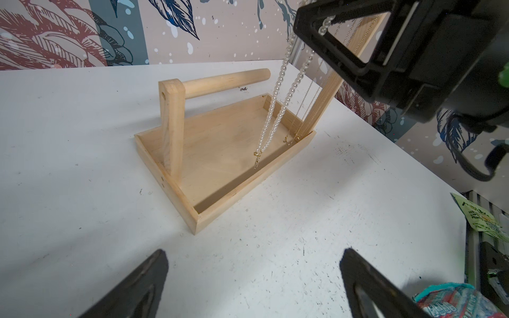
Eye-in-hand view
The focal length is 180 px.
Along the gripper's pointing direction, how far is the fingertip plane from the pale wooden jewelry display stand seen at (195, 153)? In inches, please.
8.2 inches.
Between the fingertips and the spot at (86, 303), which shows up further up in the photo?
The fingertips.
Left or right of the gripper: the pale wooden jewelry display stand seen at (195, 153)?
Left.
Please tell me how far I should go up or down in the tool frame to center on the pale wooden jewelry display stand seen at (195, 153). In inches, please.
Down: 1.8 inches.
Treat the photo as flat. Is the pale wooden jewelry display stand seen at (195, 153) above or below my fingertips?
Above.
